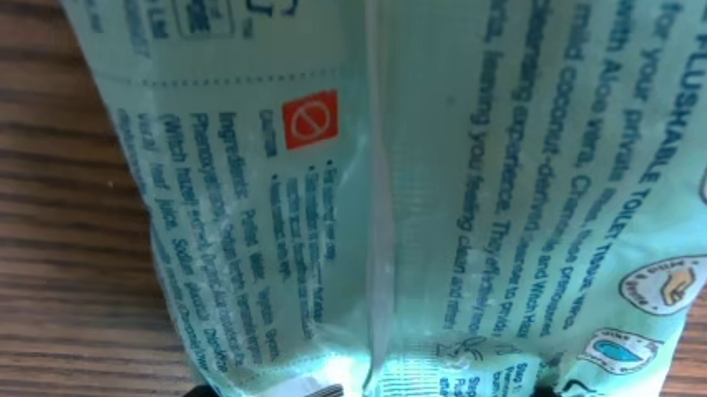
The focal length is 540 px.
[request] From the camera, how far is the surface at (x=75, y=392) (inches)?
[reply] I'd say 4.0 inches.
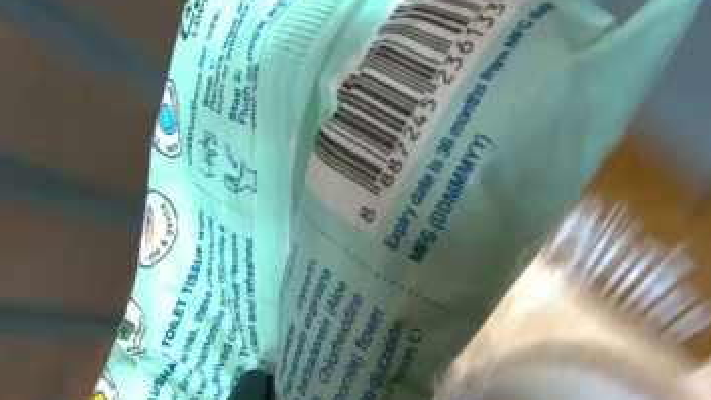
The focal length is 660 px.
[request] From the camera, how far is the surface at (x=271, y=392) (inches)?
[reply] I'd say 3.4 inches.
